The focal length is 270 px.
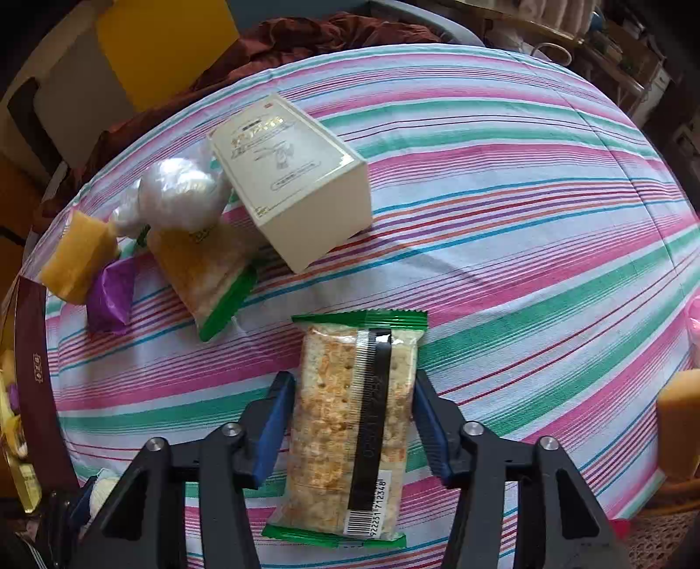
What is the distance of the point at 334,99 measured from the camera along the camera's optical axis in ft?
0.600

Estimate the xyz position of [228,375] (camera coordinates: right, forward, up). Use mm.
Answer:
(-63, 129, -36)

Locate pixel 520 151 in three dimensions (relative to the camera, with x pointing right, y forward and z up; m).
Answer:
(0.133, 0.150, 0.119)

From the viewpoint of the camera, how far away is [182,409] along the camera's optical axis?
4.94 inches

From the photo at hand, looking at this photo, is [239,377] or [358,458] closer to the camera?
[358,458]

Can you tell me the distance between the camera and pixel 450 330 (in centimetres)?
12.2

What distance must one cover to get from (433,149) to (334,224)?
0.331ft

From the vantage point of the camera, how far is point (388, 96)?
177mm

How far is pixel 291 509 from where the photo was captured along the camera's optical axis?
84mm

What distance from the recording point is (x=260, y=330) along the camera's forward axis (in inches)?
5.27

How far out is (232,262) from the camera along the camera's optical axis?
129 millimetres

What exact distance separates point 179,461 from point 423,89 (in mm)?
296

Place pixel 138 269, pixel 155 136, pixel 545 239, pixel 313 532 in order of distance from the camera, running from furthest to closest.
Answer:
pixel 155 136 > pixel 138 269 > pixel 545 239 > pixel 313 532

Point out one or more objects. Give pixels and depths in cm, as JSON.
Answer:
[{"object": "cream box", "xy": [291, 175], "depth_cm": 10.0}, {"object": "green-edged cracker packet", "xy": [350, 420], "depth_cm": 9.9}]

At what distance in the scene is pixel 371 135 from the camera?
0.165 m

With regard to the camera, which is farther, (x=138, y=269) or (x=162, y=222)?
(x=138, y=269)

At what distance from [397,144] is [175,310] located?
7.20 inches

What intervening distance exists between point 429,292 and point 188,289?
0.419 feet
